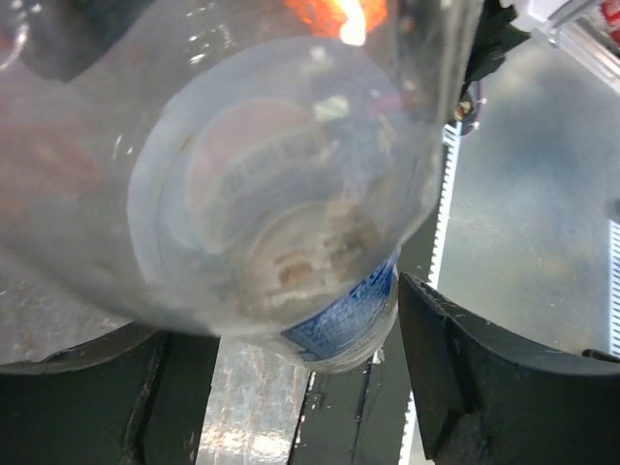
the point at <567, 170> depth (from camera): 23.7 inches
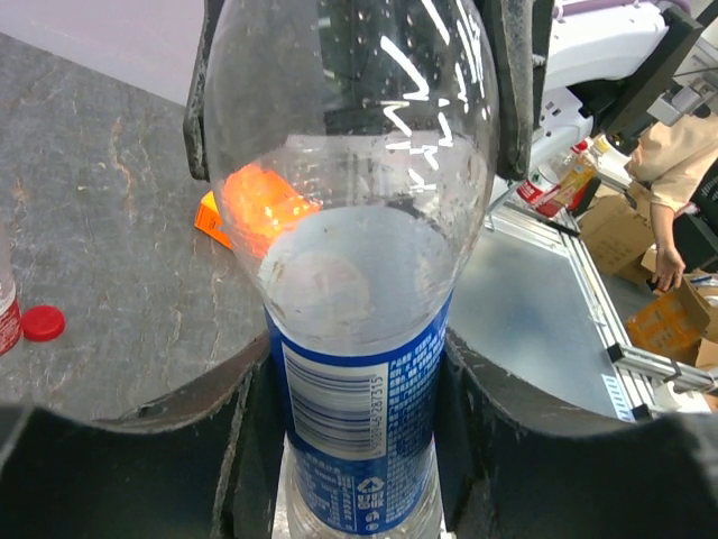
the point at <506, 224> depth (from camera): 35.4 inches
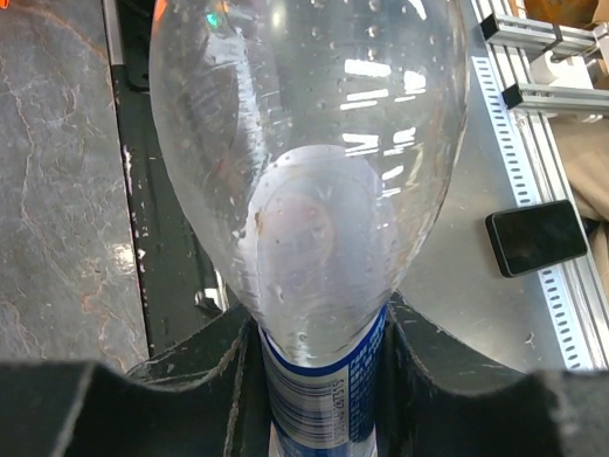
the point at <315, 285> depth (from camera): 2.9 inches
